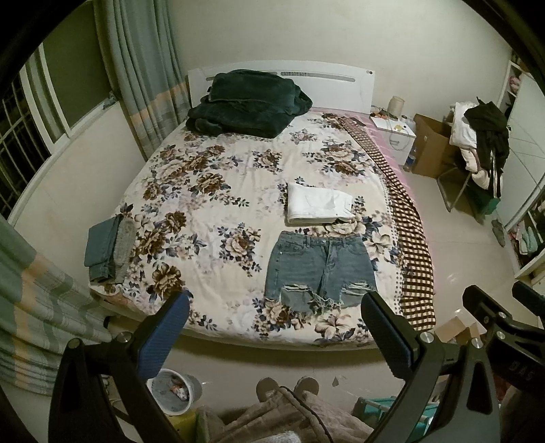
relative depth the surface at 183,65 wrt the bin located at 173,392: 772 mm
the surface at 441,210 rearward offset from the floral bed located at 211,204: 629 mm
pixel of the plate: not found
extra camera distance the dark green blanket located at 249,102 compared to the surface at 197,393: 563 mm
